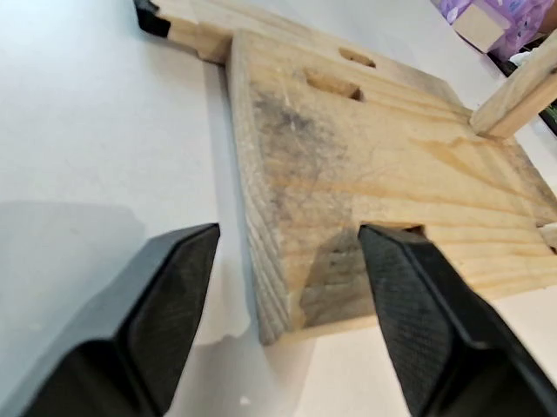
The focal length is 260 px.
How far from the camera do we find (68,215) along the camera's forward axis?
0.281ft

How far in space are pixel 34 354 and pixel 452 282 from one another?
0.106 m

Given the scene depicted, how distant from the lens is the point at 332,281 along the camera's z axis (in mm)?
91

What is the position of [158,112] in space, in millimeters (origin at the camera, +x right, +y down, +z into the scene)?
(-56, -50, 120)

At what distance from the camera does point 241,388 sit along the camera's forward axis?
0.087m

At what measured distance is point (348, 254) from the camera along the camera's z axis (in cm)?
9.9

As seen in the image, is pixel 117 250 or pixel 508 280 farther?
pixel 508 280

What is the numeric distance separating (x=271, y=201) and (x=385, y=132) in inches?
3.51

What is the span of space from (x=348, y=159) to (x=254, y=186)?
0.152 ft

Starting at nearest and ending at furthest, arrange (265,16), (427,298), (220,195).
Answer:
1. (427,298)
2. (220,195)
3. (265,16)

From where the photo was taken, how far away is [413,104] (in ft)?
0.570

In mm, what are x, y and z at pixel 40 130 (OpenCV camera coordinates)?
(-86, -33, 93)

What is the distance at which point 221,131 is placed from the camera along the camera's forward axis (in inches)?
5.24

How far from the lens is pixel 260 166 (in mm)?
105

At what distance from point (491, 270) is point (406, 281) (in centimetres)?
9.4

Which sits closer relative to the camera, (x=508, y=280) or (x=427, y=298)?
(x=427, y=298)

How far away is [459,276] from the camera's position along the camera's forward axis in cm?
6.2

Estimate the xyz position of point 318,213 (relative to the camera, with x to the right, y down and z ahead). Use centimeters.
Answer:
(1.4, -0.4, 10.2)

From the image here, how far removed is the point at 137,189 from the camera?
10.0 cm

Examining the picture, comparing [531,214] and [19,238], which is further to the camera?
[531,214]

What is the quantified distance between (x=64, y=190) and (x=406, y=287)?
110 mm

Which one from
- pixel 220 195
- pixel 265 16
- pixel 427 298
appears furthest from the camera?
pixel 265 16

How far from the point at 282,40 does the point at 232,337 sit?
0.526 feet
